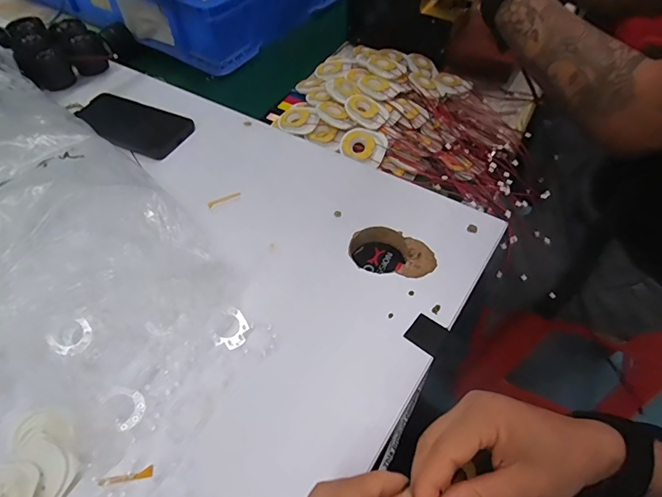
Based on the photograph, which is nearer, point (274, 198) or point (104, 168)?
point (104, 168)

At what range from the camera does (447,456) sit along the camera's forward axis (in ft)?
0.832

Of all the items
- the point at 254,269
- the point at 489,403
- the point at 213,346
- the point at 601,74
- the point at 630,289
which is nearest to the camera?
the point at 489,403

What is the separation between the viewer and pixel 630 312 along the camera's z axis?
629 mm

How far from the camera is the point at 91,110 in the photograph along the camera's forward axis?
0.581m

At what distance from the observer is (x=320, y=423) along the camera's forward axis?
1.107ft

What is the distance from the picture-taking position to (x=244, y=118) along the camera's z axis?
0.578 metres

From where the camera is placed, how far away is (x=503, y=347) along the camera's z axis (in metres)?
1.069

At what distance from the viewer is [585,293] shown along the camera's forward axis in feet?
2.087

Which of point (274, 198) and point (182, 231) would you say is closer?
point (182, 231)

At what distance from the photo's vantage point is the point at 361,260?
46.1 centimetres

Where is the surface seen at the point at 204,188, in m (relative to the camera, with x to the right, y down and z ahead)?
(-0.151, -0.071, 0.502)

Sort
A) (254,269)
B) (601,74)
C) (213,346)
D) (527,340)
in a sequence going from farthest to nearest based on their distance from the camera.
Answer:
(527,340) → (601,74) → (254,269) → (213,346)

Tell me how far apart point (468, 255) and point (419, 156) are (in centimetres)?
17.1

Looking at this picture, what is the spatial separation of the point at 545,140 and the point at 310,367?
53.6 centimetres

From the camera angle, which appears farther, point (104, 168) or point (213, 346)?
point (104, 168)

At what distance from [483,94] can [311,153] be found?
292 mm

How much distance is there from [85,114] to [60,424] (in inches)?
16.92

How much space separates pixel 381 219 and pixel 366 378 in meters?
0.178

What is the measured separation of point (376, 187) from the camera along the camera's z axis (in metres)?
0.500

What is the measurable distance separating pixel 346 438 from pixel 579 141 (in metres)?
0.562

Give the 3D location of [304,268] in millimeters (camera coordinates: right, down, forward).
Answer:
(-26, 20, 411)

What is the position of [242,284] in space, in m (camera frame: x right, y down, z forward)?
(-0.082, 0.034, 0.388)
